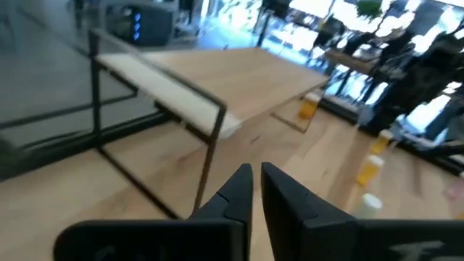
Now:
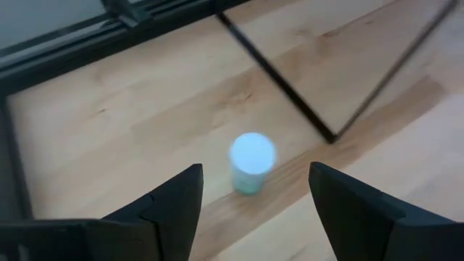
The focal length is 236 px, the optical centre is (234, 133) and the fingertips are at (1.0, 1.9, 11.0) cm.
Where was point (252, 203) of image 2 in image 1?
out of view
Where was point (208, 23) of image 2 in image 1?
[88, 155]
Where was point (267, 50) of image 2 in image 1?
[139, 172]
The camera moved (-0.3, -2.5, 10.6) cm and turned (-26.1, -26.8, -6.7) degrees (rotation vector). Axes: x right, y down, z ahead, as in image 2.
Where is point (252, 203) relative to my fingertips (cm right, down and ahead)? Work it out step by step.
In image 1: out of view, so can't triangulate
Depth by eye: about 18.9 cm
Right of the camera = (x - centre x) * depth / focal length = (252 - 234) * 18.9 / 236 = 1.4 cm
Down from the camera = (y - centre y) * depth / focal length = (203 - 133) * 18.9 / 236 = 5.6 cm
Offset = (right, down, depth) - fingertips = (1.4, 5.6, 18.9) - (1.0, 1.9, 11.0) = (0.4, 3.7, 7.9) cm
Would the fingertips close on that exact spot? no
